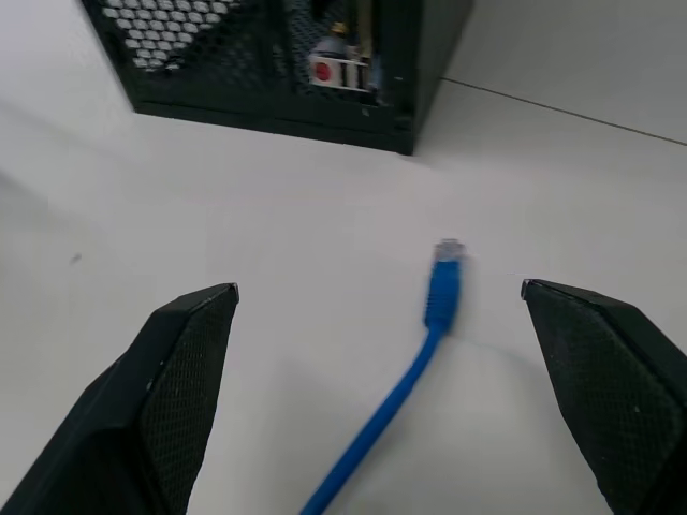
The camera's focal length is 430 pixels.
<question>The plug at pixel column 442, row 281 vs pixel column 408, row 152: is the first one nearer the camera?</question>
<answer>yes</answer>
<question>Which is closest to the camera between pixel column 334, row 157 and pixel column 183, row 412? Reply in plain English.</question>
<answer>Out of pixel column 334, row 157 and pixel column 183, row 412, closest to the camera is pixel column 183, row 412.</answer>
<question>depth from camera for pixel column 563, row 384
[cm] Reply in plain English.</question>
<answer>From the viewpoint of this photo, pixel column 563, row 384 is 8.6 cm away.</answer>
